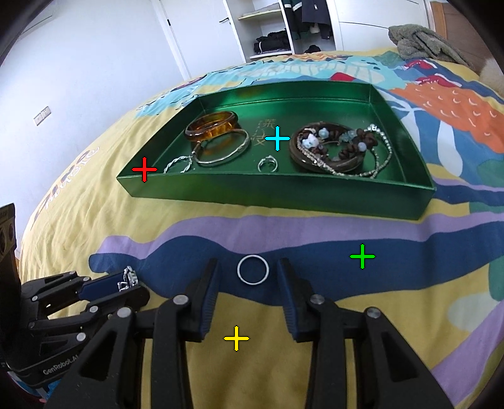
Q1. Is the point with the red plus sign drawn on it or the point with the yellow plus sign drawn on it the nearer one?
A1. the point with the yellow plus sign drawn on it

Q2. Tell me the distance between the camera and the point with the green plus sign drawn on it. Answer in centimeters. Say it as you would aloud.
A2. ten centimetres

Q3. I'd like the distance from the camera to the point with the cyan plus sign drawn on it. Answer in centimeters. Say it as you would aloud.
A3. twenty centimetres

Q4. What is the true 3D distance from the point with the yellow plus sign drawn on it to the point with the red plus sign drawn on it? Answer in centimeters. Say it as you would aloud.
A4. twenty-three centimetres

